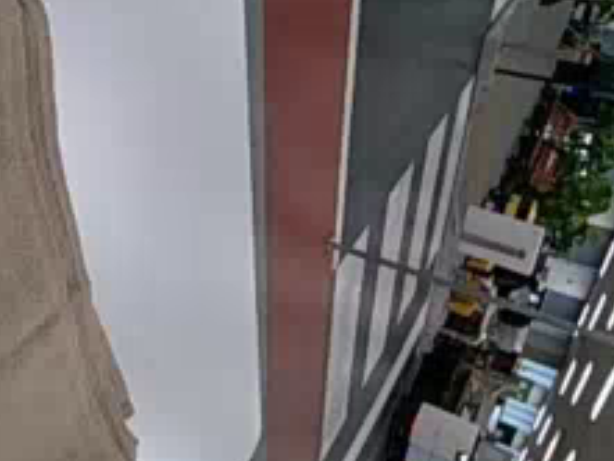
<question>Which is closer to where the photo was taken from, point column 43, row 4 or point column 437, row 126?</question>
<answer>point column 43, row 4</answer>
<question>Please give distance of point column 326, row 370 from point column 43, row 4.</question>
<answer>4.45 m</answer>
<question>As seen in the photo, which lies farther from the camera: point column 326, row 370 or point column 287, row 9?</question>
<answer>point column 326, row 370</answer>
